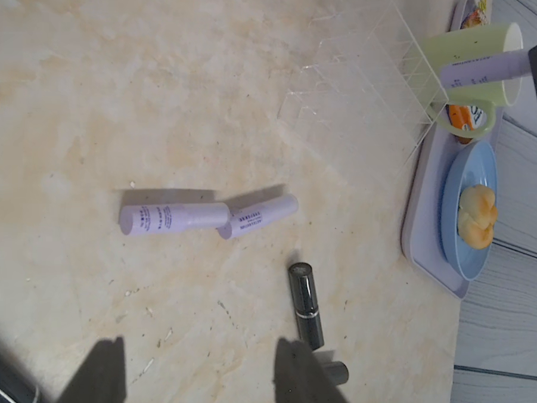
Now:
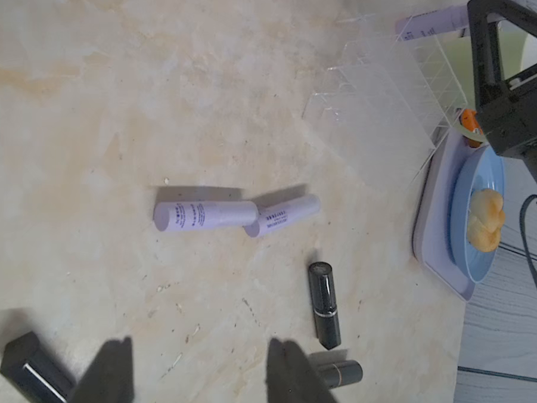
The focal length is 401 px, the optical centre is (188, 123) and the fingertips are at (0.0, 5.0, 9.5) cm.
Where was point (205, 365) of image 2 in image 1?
[179, 369]
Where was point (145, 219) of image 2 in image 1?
[110, 223]
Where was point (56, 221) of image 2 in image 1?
[13, 227]
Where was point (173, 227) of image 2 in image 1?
[138, 230]
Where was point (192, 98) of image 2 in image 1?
[158, 100]
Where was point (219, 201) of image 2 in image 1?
[188, 204]
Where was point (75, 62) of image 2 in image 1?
[30, 67]
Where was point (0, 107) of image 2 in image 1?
out of view
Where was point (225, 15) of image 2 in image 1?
[191, 15]
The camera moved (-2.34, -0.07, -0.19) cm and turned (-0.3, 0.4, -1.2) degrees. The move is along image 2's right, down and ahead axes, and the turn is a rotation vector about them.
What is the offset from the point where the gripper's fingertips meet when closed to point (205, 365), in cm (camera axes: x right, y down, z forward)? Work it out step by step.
In image 1: (179, 369)
Lens distortion: small
With the camera's turn undone = (179, 369) rotated by (0.3, -0.4, 1.2) degrees = (171, 366)
Disparity in x = 171 - 205 = -34 px
Pixels from centre = 171 - 188 = -17 px
Depth = (focal length * move right - pixels from centre * move ahead) / disparity = (401 * (-2.34) - (-17) * (-0.19)) / (-34) = (-938.34 - 3.23) / (-34) = -941.57 / (-34) = 27.7 cm
Right of the camera: about 1.1 cm
Down from the camera: about 15.5 cm
Offset = (right, down, depth) - fingertips = (1.1, 15.5, 27.7) - (0.0, 5.0, 9.5) = (1.1, 10.5, 18.2) cm
Would closing now pinch that exact spot? no
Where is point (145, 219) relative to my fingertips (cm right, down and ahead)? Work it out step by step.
In image 1: (110, 223)
Lens distortion: small
With the camera's turn undone = (110, 223) rotated by (0.3, -0.4, 1.2) degrees = (105, 219)
Disparity in x = 105 - 145 = -40 px
Pixels from centre = 105 - 188 = -83 px
Depth = (focal length * move right - pixels from centre * move ahead) / disparity = (401 * (-2.34) - (-83) * (-0.19)) / (-40) = (-938.34 - 15.77) / (-40) = -954.11 / (-40) = 23.9 cm
Right of the camera: about -2.6 cm
Down from the camera: about 5.3 cm
Offset = (right, down, depth) - fingertips = (-2.6, 5.3, 23.9) - (0.0, 5.0, 9.5) = (-2.6, 0.3, 14.4) cm
Would closing now pinch that exact spot? no
